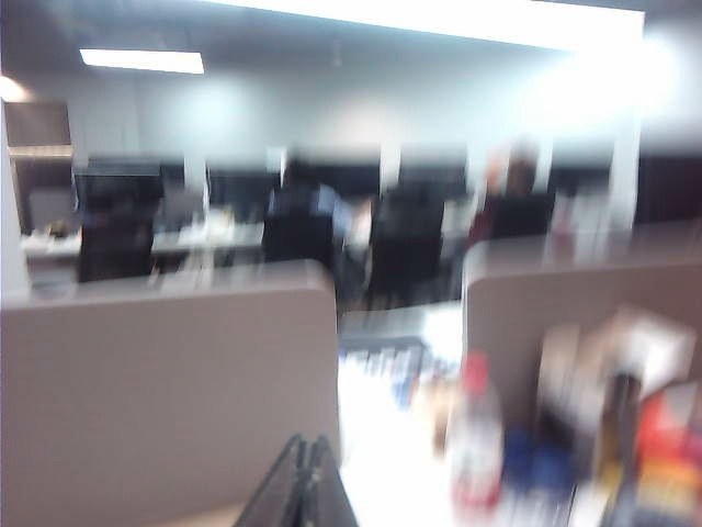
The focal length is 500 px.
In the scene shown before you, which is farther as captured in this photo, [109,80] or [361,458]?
[109,80]

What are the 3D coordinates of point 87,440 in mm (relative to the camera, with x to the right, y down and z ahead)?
(-325, 215, 604)

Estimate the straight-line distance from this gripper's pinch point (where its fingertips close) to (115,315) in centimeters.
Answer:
55.3

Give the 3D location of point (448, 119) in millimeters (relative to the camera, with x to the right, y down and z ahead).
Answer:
(811, -1276, 4464)

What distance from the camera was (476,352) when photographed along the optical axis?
2.368ft

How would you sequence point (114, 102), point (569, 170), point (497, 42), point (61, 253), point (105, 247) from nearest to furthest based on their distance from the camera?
point (105, 247)
point (61, 253)
point (569, 170)
point (497, 42)
point (114, 102)

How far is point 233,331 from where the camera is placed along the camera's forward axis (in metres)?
0.62

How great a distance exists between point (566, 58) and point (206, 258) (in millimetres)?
3442

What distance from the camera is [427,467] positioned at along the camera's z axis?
0.79 metres

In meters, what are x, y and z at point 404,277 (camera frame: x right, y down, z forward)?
(0.284, 0.092, 3.018)

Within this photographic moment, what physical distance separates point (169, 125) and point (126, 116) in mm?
405

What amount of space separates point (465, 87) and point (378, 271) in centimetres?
229.5

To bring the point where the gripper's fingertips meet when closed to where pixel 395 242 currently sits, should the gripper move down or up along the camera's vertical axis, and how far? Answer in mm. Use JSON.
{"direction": "up", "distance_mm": 157}

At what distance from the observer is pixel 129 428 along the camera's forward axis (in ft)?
2.02

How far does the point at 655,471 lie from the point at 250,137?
4.50 metres

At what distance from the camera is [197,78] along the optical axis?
467.6 cm

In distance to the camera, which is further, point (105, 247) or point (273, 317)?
point (105, 247)

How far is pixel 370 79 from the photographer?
14.865ft

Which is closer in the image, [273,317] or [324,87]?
[273,317]

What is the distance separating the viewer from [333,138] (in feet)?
15.15

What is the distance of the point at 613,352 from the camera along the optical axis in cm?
74.3

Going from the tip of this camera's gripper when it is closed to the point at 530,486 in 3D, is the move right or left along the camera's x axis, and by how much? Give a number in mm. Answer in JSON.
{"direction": "right", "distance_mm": 239}

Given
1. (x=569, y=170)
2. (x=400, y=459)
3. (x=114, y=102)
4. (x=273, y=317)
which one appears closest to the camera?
(x=273, y=317)

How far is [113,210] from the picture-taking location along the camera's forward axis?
294.2 centimetres

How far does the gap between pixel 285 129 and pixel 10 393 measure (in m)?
4.34

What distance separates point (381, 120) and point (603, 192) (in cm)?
197.8

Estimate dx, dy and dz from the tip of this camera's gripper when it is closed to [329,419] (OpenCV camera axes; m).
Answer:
(-0.030, 0.185, 0.606)
